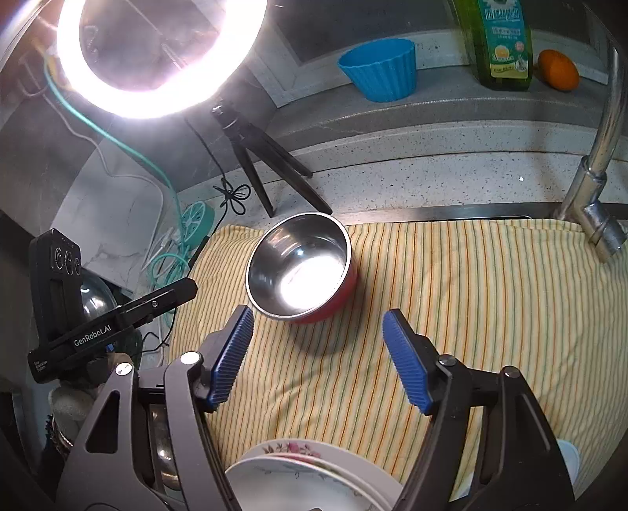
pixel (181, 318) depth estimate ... 34.1 cm
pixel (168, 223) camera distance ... 55.7 cm
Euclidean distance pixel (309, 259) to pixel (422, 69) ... 34.6 cm
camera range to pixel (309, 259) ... 25.5 cm
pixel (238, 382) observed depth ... 24.8 cm
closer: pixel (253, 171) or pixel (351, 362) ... pixel (351, 362)
